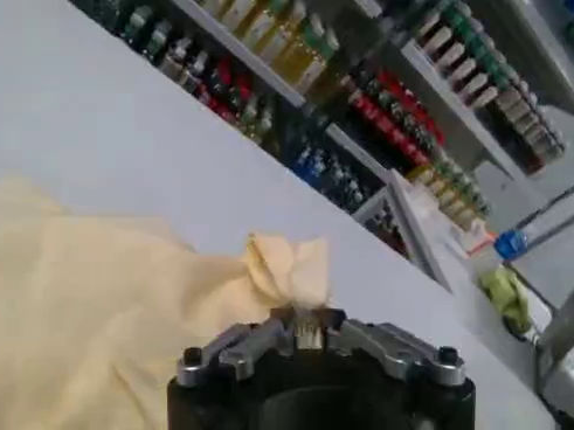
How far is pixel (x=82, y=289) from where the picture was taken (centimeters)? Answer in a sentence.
From the lens, pixel (x=82, y=289) is about 23.9 centimetres away.
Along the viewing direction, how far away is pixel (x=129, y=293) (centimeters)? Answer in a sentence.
Seen from the camera, pixel (x=129, y=293) lies at a depth of 26.0 centimetres.
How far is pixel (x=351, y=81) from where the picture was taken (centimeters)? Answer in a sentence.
Along the camera's viewing axis, pixel (x=351, y=81) is 120.0 centimetres out.
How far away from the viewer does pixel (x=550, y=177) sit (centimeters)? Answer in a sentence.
As far as I can tell, pixel (x=550, y=177) is 176.4 centimetres from the camera.
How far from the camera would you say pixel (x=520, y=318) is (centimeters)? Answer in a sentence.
The camera sees pixel (x=520, y=318) at a depth of 103.7 centimetres.
